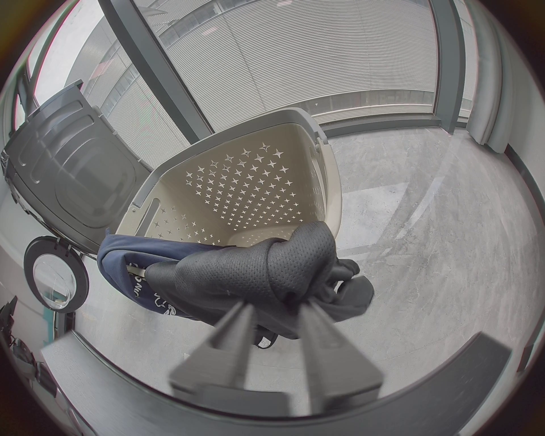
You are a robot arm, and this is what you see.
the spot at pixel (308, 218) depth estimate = 16.8 inches.
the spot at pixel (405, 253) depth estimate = 12.7 inches.
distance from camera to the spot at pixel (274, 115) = 8.4 inches.
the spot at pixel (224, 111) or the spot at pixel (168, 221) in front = The spot at pixel (168, 221).
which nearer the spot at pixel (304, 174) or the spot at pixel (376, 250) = The spot at pixel (304, 174).
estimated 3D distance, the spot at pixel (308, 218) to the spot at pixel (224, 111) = 29.1 inches.
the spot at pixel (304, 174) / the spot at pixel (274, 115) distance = 5.0 inches.
